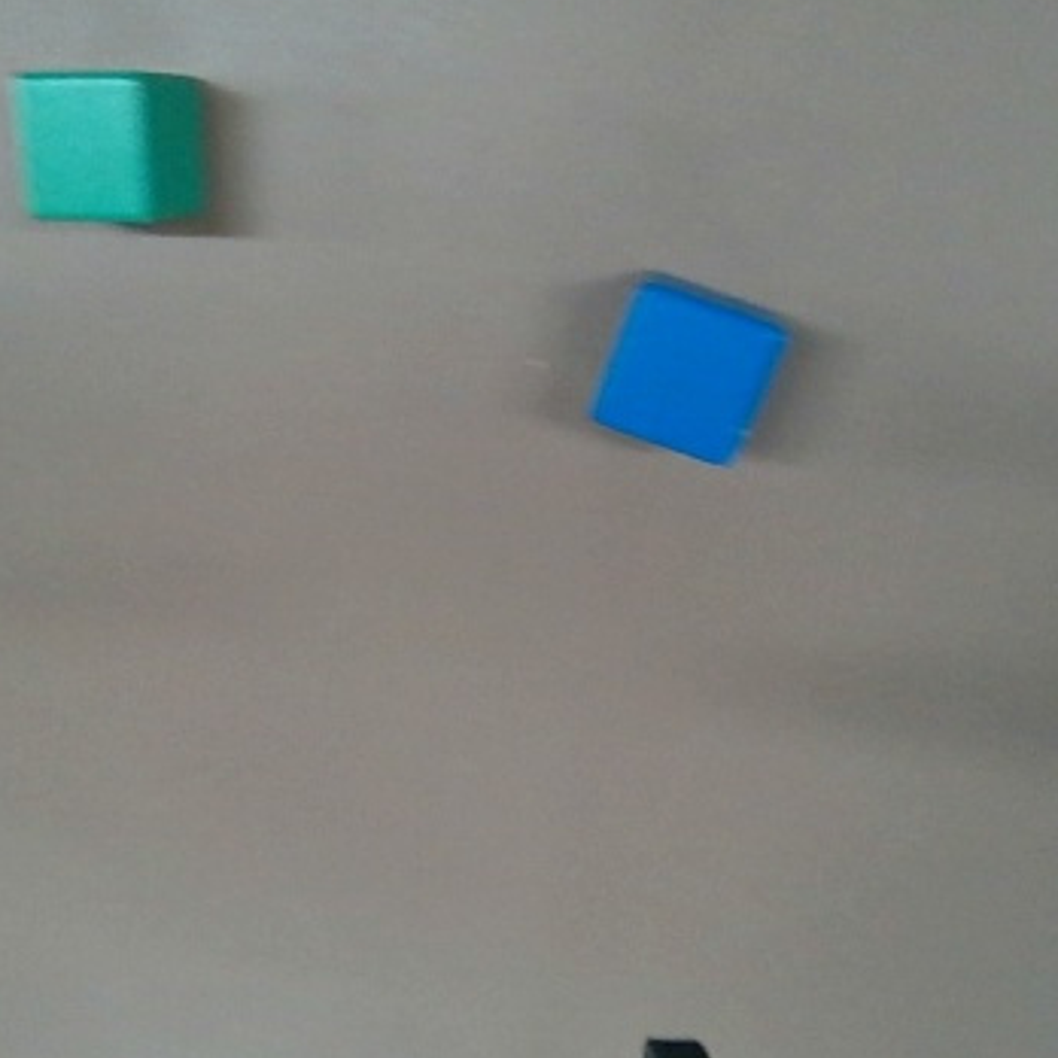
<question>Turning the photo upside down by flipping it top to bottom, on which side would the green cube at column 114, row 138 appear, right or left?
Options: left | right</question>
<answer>left</answer>
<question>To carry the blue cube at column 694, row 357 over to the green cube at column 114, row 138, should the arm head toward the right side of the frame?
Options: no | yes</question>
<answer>no</answer>
